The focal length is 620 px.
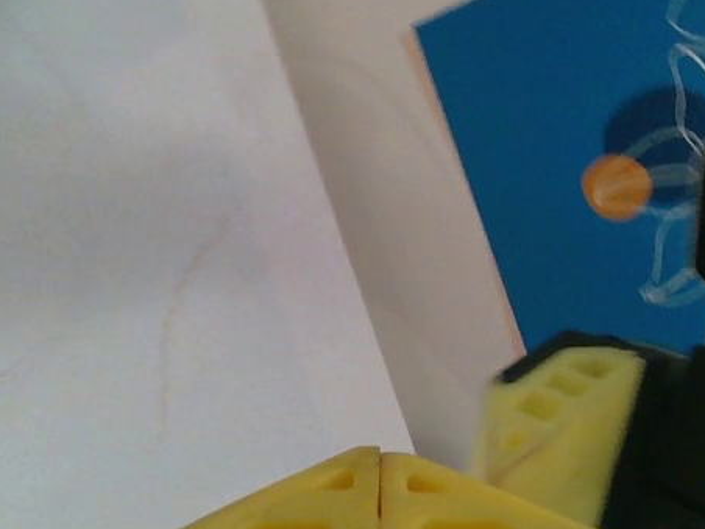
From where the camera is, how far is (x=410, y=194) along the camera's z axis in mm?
636

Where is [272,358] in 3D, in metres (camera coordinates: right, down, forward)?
(-0.055, 0.064, 0.424)

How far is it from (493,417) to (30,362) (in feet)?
0.657

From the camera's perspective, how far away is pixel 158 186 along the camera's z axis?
0.371 m

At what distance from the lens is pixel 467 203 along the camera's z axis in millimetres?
620

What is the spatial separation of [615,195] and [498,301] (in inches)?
5.99

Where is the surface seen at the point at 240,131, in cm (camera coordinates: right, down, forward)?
(-8.8, -10.5, 48.8)

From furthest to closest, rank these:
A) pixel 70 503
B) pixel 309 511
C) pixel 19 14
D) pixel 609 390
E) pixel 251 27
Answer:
pixel 251 27 → pixel 19 14 → pixel 70 503 → pixel 609 390 → pixel 309 511

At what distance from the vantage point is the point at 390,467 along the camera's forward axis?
0.275ft

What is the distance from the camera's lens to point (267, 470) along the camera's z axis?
1.244ft

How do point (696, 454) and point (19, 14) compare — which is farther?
point (19, 14)

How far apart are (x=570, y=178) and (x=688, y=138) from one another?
0.110 metres

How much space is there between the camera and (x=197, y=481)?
0.322 m

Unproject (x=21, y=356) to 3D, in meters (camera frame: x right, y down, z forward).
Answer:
(-0.135, 0.037, 0.253)

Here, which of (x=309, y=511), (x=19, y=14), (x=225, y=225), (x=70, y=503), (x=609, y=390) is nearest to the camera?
(x=309, y=511)

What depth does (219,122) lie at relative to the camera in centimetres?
46.1

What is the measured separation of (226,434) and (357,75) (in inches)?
16.53

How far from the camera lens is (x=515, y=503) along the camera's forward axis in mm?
73

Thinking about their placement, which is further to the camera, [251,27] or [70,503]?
[251,27]

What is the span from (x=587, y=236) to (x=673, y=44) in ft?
0.629

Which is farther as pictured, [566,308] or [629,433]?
[566,308]

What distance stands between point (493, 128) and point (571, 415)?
501 millimetres

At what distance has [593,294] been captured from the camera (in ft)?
1.931
